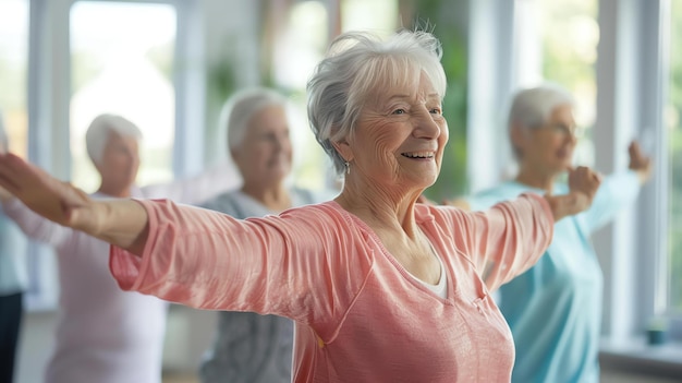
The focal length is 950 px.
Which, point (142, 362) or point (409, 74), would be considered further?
point (142, 362)

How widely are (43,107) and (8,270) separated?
236 centimetres

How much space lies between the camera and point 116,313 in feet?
10.2

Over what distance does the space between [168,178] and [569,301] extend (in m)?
4.74

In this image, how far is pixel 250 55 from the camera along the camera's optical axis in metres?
6.98

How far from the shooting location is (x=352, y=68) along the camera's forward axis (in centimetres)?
168

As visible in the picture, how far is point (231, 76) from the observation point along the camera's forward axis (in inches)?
268

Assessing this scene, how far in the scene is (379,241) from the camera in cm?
167

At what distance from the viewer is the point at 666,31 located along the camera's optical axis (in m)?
4.43

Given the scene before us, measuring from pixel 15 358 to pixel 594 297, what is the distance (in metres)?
2.72

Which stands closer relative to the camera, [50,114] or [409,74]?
[409,74]

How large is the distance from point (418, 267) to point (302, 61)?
534cm

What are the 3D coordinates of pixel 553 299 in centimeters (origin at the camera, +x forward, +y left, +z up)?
(268, -60, -30)

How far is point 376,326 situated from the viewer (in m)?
1.58

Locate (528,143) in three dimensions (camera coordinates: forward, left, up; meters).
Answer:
(3.12, -0.62, 0.16)

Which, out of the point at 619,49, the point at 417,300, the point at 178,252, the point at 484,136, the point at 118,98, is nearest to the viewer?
the point at 178,252

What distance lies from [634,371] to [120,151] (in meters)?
2.47

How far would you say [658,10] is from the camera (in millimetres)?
4398

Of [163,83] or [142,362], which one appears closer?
[142,362]

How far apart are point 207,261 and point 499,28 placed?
4.33 m

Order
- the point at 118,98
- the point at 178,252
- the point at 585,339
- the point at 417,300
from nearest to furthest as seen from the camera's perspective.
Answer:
the point at 178,252, the point at 417,300, the point at 585,339, the point at 118,98

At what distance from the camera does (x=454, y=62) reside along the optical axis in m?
5.28

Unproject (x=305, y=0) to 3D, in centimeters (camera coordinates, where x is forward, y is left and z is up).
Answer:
(685, 25, 137)
